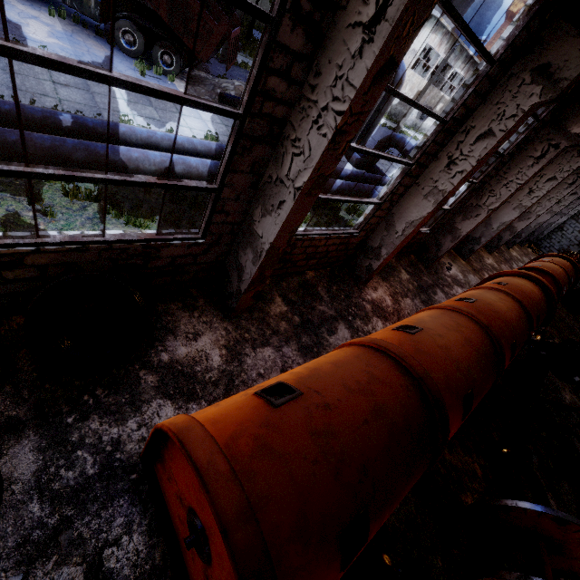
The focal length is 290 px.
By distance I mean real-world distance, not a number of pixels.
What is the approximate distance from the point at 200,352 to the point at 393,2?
5202mm

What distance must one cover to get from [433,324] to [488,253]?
15647mm

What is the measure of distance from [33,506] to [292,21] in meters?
5.95

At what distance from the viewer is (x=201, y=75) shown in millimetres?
15234

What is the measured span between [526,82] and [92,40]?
52.4ft

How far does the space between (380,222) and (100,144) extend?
22.5 feet

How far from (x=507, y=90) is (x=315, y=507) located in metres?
7.67

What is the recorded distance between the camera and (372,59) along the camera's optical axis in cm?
295

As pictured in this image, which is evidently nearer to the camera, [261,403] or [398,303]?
[261,403]

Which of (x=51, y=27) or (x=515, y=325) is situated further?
(x=51, y=27)

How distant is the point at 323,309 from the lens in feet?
24.5

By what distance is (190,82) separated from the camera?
46.6 feet

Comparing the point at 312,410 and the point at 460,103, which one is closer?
the point at 312,410

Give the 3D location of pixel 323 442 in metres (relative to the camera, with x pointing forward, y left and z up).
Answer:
(2.77, -0.32, -1.46)

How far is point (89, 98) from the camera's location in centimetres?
938

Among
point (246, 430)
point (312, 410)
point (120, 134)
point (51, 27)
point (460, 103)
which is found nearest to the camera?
point (246, 430)

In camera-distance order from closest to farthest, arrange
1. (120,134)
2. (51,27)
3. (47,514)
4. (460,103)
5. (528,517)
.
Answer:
(47,514)
(528,517)
(460,103)
(120,134)
(51,27)

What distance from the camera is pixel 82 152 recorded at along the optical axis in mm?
5871

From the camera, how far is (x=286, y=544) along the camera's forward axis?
218 cm

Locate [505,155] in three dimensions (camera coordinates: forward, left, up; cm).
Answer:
(884, -656, 410)

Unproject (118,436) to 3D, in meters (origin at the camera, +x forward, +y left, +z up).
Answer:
(3.95, 2.34, -1.99)

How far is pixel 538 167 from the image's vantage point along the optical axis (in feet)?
29.1

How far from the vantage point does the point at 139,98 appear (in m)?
10.9
